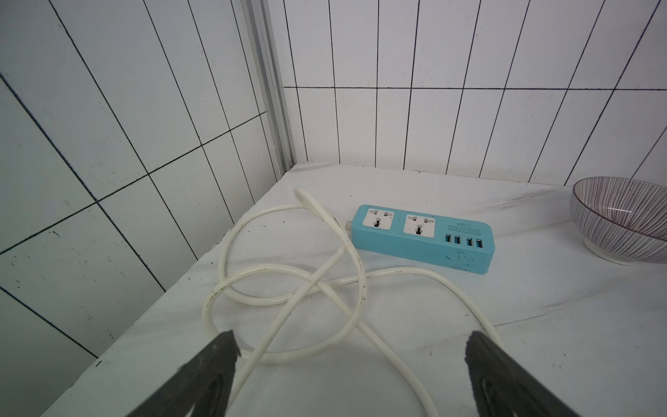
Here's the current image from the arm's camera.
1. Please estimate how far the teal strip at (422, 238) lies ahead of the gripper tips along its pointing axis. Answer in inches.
around 5.9 inches
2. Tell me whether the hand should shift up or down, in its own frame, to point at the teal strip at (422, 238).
down
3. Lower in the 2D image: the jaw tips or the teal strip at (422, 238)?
the jaw tips
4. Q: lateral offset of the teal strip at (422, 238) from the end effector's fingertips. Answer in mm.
83 millimeters right
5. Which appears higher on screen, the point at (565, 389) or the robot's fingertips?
the robot's fingertips
